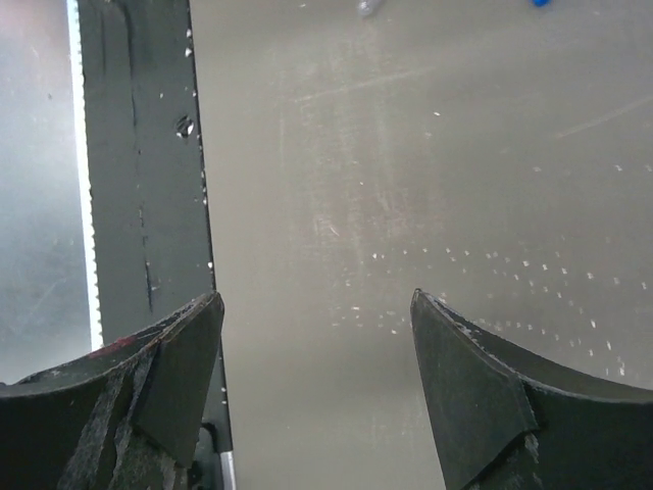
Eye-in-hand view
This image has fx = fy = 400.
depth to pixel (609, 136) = 26 centimetres
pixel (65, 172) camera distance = 37 centimetres
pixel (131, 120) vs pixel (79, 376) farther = pixel (131, 120)
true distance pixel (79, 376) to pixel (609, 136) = 31 centimetres
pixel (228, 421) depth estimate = 32 centimetres
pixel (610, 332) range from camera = 25 centimetres
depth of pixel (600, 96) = 26 centimetres
